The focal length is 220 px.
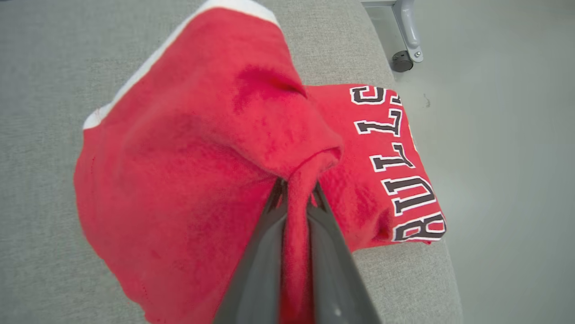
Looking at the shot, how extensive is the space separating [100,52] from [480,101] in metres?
0.818

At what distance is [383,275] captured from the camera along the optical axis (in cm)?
19.7

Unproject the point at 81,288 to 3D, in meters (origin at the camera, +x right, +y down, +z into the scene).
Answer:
(-0.149, 0.092, 0.152)

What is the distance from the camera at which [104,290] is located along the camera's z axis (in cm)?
15.5

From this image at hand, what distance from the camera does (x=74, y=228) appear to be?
0.159 m

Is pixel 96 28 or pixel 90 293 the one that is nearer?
pixel 90 293

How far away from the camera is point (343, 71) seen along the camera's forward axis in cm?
23.8

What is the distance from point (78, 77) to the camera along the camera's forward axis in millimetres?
185

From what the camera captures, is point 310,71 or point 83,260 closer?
point 83,260

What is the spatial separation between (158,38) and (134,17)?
3.6 cm

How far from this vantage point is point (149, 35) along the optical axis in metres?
0.206

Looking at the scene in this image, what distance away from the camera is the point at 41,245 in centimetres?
15.3

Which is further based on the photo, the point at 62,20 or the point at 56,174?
the point at 62,20

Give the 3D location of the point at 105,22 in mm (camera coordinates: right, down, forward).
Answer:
(-174, -132, 203)

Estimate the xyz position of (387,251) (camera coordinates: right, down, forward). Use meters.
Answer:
(0.093, 0.083, 0.204)

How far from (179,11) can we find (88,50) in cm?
9.2

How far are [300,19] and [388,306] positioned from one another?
30.4 centimetres

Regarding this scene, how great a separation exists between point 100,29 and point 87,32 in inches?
0.48

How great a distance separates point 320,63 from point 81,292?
283 millimetres

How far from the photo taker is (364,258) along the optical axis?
19.8 centimetres

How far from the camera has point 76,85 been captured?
0.182m
